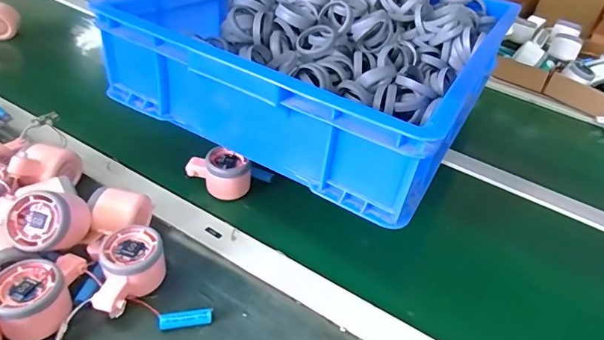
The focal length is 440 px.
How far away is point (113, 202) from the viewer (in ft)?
1.636

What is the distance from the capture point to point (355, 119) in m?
0.401

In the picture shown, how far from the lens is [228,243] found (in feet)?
1.770

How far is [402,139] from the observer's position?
0.380 metres

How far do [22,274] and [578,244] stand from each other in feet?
2.299

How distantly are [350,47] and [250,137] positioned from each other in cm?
23.6

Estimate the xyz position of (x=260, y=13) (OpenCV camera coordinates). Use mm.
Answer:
(-60, -230, 636)

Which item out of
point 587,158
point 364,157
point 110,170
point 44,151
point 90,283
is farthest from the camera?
point 587,158

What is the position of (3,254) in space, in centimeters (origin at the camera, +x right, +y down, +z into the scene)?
(-27.8, 7.8, 43.4)

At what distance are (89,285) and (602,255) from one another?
0.659 metres

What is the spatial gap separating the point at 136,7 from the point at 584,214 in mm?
688

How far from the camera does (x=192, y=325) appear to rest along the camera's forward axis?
45.1cm

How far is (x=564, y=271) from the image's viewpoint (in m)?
0.624

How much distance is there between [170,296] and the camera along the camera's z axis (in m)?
0.479

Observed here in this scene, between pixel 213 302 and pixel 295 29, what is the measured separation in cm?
38.7

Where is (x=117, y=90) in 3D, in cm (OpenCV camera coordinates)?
(-22.9, -10.1, 55.9)

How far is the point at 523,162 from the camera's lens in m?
0.971

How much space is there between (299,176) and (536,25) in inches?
33.82

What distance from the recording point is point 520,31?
1.002 meters

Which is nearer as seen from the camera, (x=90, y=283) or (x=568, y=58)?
(x=90, y=283)

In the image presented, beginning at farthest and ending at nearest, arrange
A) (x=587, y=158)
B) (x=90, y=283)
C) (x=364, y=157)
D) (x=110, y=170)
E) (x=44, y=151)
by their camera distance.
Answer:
(x=587, y=158), (x=110, y=170), (x=44, y=151), (x=90, y=283), (x=364, y=157)

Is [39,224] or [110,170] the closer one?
[39,224]

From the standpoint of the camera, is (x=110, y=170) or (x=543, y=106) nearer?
(x=110, y=170)
